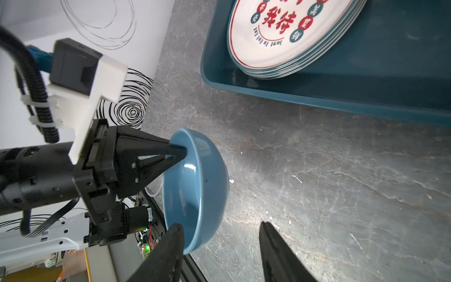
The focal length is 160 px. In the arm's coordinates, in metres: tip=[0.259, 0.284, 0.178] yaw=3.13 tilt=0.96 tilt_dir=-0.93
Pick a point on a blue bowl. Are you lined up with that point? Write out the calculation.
Blue bowl: pixel (201, 209)
Where the gripper would land if lowered straight down: (298, 201)
Gap right in the picture ≈ -0.032 m
Gap up in the picture ≈ 0.007 m (measured in the arm's xy plane; from this camera angle, the point appears below the landing spot)
Picture right, in the arm's axes = (cos(yaw), sin(yaw)) = (cos(3.13), sin(3.13)) = (-1.000, 0.012)
Picture up, in the arm's axes = (-sin(yaw), cos(yaw)) = (-0.012, -1.000)
Move = gap right · picture right + gap up · picture up = -0.032 · (-1.000, 0.012) + 0.007 · (-0.012, -1.000) = (0.032, -0.007) m
Goal = tip + move = (0.259, 0.284) + (0.032, -0.007) = (0.291, 0.277) m
Distance to move = √(0.032² + (-0.007)²) = 0.033 m
Lined up (within 0.02 m)? 0.033 ≥ 0.02, so no
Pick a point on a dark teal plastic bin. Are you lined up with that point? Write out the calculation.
Dark teal plastic bin: pixel (382, 73)
Where the gripper would land if lowered straight down: (298, 201)
Gap right in the picture ≈ 0.105 m
Gap up in the picture ≈ 0.133 m
Picture right, in the arm's axes = (cos(yaw), sin(yaw)) = (cos(3.13), sin(3.13)) = (-1.000, 0.012)
Picture up, in the arm's axes = (-sin(yaw), cos(yaw)) = (-0.012, -1.000)
Move = gap right · picture right + gap up · picture up = 0.105 · (-1.000, 0.012) + 0.133 · (-0.012, -1.000) = (-0.107, -0.132) m
Goal = tip + move = (0.259, 0.284) + (-0.107, -0.132) = (0.152, 0.152) m
Distance to move = √((-0.107)² + (-0.132)²) = 0.170 m
Lined up (within 0.02 m)? 0.170 ≥ 0.02, so no
